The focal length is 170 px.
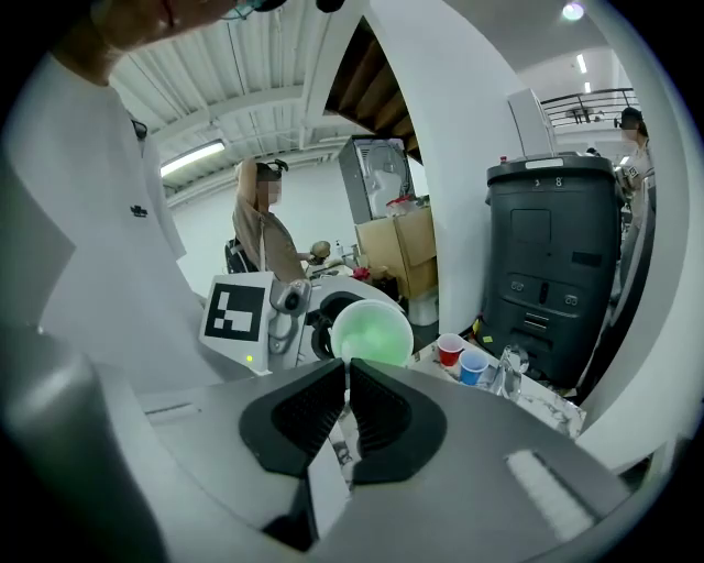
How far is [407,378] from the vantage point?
75 millimetres

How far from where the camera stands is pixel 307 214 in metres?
2.827

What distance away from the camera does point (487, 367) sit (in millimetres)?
316

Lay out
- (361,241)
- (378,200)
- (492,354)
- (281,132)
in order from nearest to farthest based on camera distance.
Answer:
(492,354) → (361,241) → (378,200) → (281,132)

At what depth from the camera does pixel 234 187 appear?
234.0cm

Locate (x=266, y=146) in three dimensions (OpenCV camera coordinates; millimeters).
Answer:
(-1340, -2103, 2029)

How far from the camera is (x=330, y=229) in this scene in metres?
2.974

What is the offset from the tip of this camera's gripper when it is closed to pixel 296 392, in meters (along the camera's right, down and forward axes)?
(-0.018, -0.002, -0.042)

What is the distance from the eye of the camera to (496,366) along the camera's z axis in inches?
11.73

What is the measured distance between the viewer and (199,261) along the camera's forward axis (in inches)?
96.20

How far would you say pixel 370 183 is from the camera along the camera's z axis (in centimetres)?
132.8

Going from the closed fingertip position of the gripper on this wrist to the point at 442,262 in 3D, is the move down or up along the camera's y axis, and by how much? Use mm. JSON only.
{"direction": "up", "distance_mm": 143}

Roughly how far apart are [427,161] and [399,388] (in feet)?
2.875

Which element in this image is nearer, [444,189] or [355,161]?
[444,189]

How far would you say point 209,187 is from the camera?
7.025 feet

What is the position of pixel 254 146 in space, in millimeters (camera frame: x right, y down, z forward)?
(-1490, -2047, 1920)

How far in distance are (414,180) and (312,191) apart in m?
1.920

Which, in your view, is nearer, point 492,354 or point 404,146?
point 492,354

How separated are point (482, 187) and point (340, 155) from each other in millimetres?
1417

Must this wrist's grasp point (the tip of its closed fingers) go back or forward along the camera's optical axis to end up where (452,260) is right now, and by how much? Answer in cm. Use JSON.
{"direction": "forward", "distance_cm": 62.9}

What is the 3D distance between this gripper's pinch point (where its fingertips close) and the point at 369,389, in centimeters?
3.1

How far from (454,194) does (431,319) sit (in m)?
0.851

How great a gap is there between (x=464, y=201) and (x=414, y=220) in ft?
0.903

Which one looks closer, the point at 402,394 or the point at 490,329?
the point at 402,394

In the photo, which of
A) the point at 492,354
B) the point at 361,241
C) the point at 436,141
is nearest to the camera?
the point at 436,141

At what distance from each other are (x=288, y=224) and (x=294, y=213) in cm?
22.1

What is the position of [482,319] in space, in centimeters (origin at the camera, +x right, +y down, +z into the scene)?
(68.7, 20.8, 73.0)
